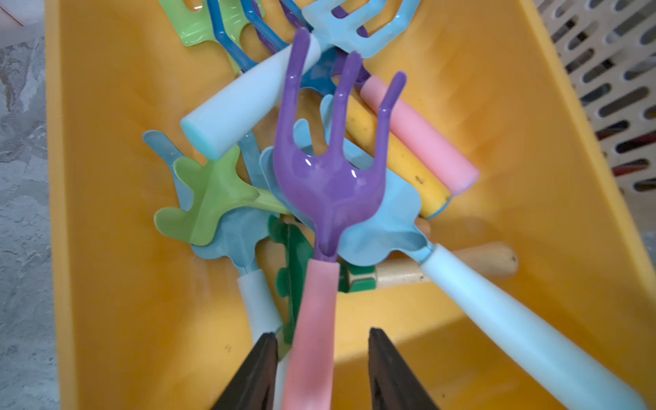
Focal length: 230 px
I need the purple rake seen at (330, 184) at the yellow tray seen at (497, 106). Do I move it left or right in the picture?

right

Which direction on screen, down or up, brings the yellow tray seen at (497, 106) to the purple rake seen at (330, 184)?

down

